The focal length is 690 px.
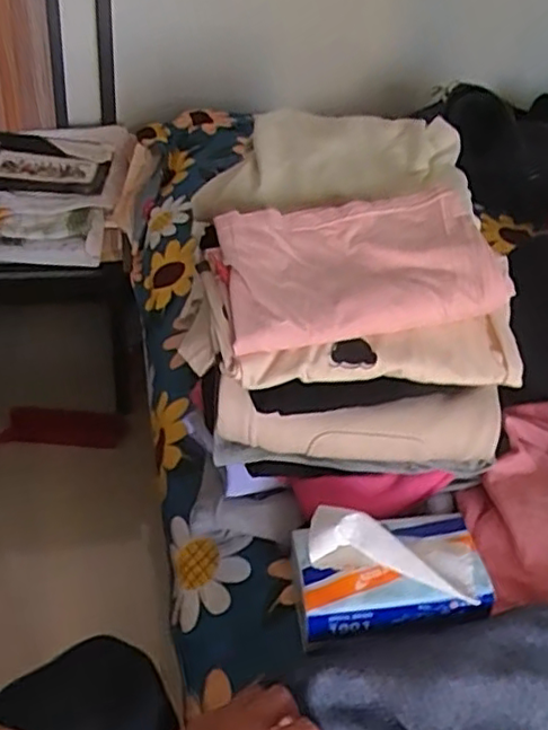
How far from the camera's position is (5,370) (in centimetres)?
187.6

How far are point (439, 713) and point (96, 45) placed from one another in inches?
61.77

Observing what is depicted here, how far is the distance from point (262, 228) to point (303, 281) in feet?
0.229

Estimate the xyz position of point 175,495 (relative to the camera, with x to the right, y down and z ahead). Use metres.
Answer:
(-0.114, 0.151, 0.803)

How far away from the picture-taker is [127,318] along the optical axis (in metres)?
1.842

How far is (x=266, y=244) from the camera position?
25.59 inches

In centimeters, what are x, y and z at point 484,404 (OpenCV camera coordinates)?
(19.2, 3.6, 63.8)

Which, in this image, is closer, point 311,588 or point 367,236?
point 311,588

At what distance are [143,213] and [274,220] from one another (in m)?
0.677

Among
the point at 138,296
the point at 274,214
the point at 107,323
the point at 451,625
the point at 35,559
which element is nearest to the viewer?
the point at 451,625

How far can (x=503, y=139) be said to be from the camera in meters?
1.286

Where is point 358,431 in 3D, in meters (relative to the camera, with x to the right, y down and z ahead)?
(0.075, 0.060, 0.626)

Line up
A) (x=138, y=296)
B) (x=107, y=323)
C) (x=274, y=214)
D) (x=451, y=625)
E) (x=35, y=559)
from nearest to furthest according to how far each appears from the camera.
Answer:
(x=451, y=625), (x=274, y=214), (x=138, y=296), (x=35, y=559), (x=107, y=323)

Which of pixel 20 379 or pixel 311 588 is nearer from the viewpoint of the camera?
pixel 311 588

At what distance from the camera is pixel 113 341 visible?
1.860 metres

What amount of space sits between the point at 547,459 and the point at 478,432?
0.467 ft

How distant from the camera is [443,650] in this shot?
55.5cm

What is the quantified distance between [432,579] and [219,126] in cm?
109.3

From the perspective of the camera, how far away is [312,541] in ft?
1.948

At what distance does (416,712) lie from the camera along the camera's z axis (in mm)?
519

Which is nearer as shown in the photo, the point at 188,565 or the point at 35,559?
the point at 188,565

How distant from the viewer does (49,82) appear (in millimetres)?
1874

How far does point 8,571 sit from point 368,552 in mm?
1212
